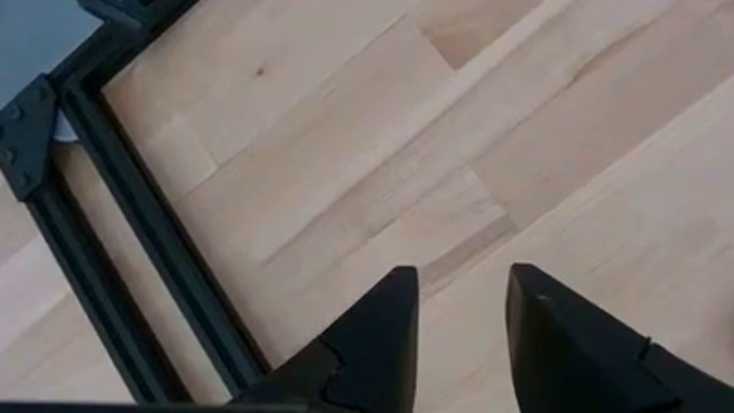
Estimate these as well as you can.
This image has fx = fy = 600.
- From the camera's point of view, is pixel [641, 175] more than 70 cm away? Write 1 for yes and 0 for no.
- 0
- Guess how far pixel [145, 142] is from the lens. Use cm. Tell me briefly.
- The camera is 40 cm from pixel [145, 142].
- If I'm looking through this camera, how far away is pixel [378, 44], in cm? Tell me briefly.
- Close to 35 cm.
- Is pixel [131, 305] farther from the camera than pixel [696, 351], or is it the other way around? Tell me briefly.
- Looks like pixel [131, 305].
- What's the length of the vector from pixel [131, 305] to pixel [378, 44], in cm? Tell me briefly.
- Just about 22 cm.
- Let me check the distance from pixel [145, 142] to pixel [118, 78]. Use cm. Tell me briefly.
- approx 5 cm
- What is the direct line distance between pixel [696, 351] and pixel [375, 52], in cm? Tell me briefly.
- Best guess: 24 cm.
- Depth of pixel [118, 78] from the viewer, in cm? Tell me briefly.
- I'd say 41 cm.
